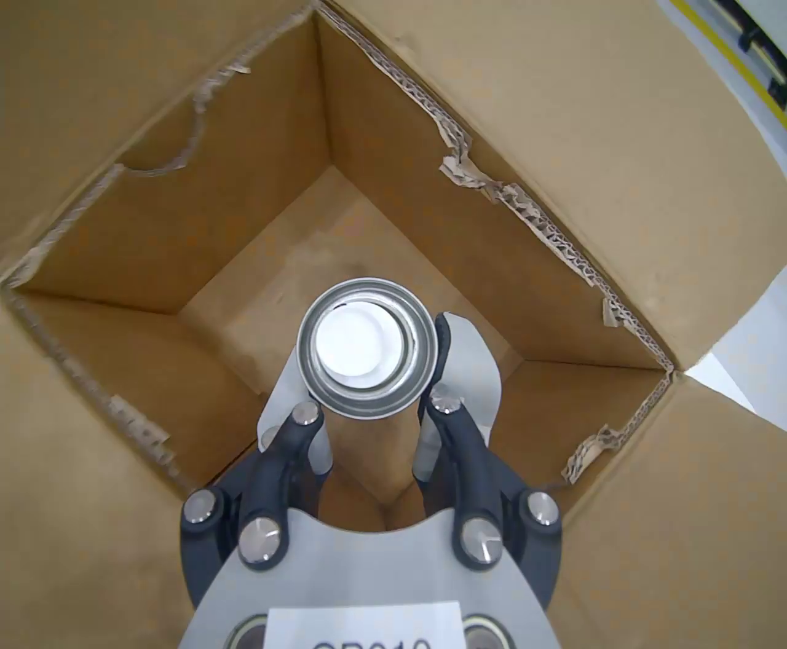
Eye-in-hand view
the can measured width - 4.3 cm
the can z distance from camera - 8.2 cm
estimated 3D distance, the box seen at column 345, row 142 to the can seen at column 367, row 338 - 23.9 cm
